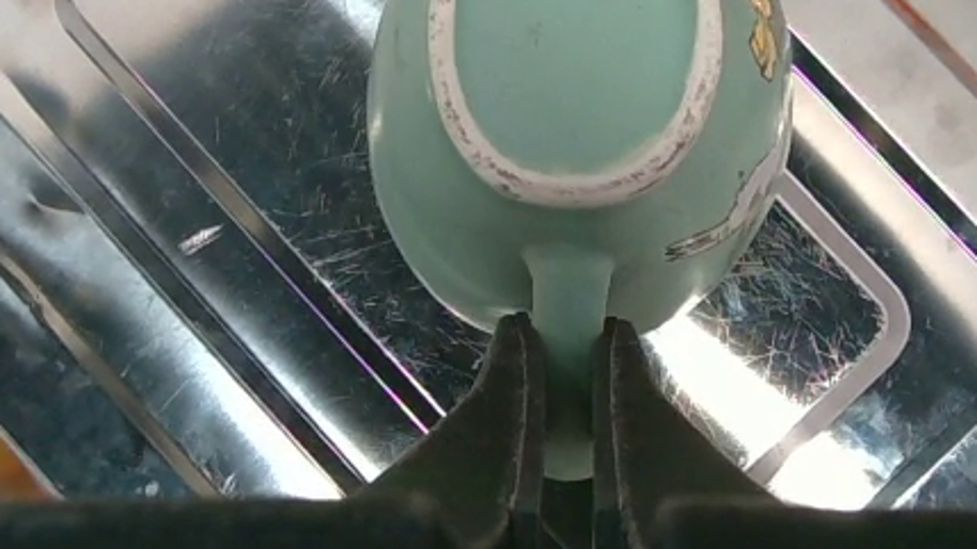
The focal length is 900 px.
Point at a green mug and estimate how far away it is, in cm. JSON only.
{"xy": [579, 69], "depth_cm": 12.3}
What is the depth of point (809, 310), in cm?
18.4
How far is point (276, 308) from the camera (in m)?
0.185
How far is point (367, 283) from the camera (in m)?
0.185
